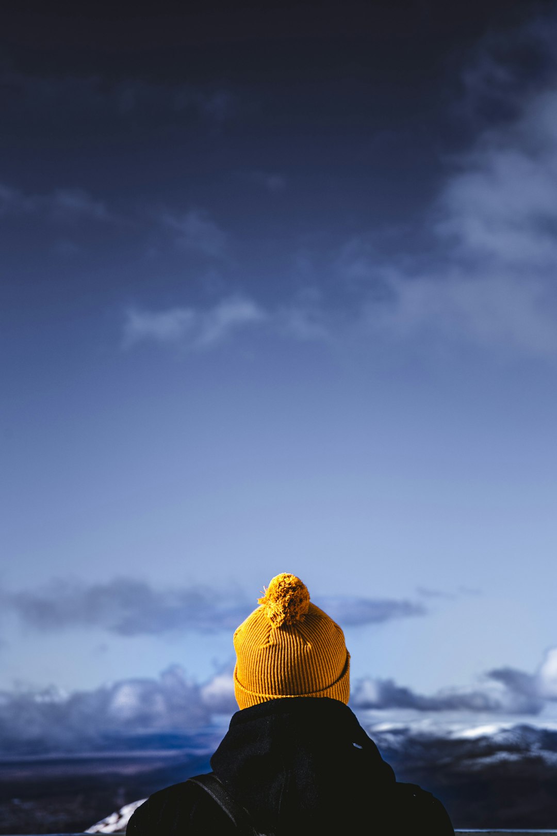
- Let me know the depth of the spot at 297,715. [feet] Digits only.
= 6.5
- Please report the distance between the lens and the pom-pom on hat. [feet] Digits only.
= 6.8
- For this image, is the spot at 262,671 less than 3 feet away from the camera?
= no
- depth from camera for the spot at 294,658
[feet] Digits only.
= 6.8
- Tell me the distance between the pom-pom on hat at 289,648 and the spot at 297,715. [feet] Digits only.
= 0.4
